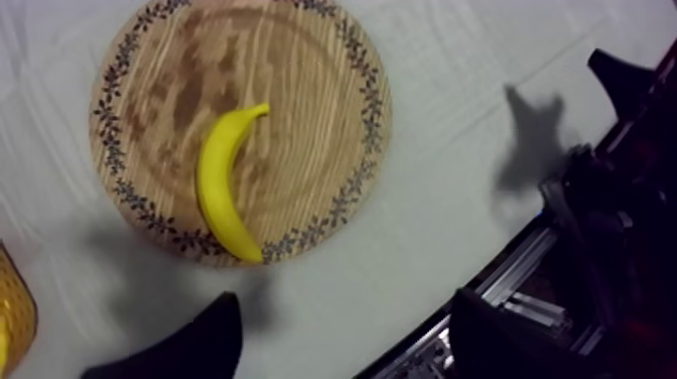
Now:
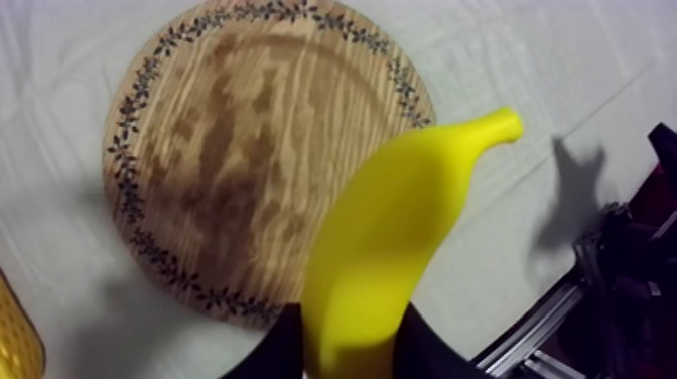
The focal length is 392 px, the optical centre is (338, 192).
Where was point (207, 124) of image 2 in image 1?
[179, 85]
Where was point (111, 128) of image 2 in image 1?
[97, 93]
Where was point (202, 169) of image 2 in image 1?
[176, 124]
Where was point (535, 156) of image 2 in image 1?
[487, 102]
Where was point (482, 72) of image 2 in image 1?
[426, 28]
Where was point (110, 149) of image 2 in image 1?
[96, 111]
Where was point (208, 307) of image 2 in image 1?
[183, 249]
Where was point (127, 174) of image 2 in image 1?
[110, 132]
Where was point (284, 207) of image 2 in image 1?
[249, 152]
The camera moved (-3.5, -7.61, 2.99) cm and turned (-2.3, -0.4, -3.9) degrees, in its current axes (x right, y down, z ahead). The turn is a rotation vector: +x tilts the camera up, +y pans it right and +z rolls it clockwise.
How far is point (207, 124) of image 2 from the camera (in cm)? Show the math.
In image 1: (179, 85)
Lens distortion: too large to triangulate
Estimated depth ≈ 34.4 cm
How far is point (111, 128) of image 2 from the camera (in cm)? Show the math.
In image 1: (97, 93)
Lens distortion: too large to triangulate
Estimated depth ≈ 32.0 cm
